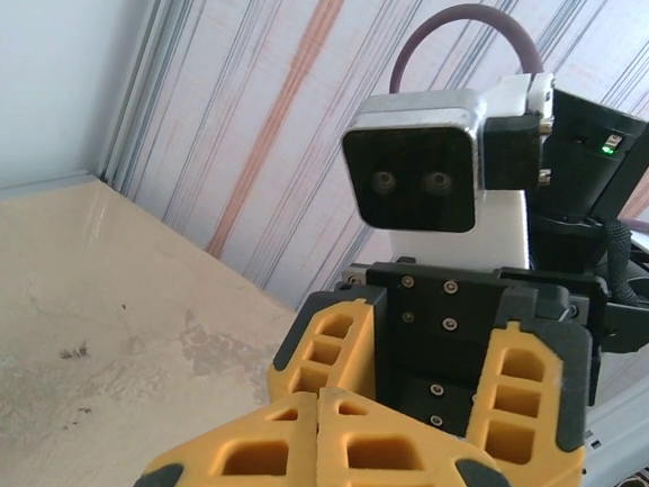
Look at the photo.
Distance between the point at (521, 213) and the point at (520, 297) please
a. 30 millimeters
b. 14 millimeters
a.

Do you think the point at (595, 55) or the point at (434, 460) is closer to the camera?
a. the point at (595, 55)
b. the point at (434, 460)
b.

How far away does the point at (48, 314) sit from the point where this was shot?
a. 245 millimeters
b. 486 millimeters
b.

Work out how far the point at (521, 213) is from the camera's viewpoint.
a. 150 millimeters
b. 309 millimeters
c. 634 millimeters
a.

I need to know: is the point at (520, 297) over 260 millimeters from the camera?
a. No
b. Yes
a.

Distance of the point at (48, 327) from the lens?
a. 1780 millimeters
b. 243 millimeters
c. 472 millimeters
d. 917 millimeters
c.

